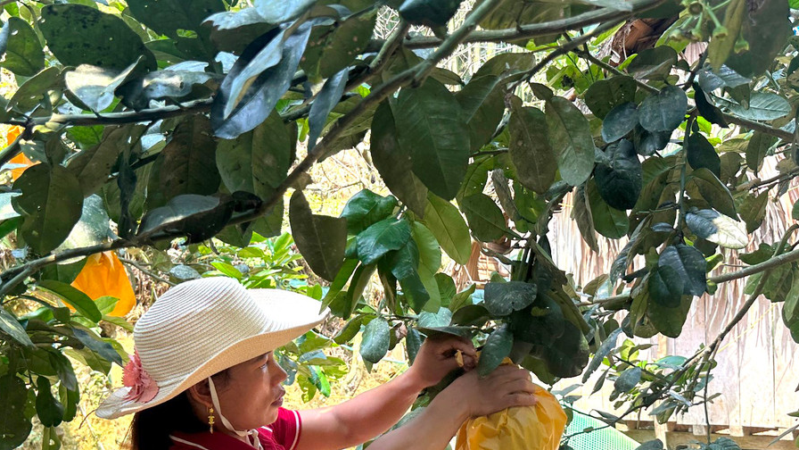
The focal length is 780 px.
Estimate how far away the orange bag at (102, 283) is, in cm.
139.8
